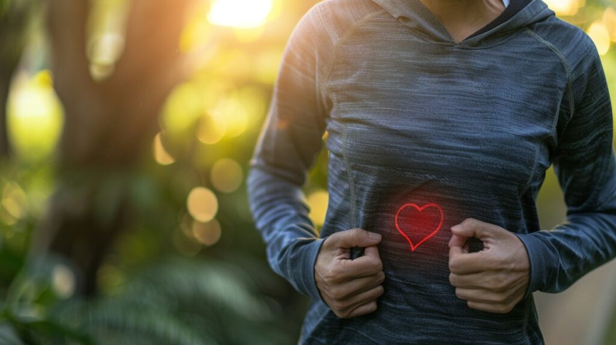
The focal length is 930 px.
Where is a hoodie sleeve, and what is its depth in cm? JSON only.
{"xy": [289, 163], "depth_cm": 125.5}
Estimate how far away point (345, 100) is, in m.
1.09
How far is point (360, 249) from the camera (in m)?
1.10
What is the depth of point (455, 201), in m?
1.05
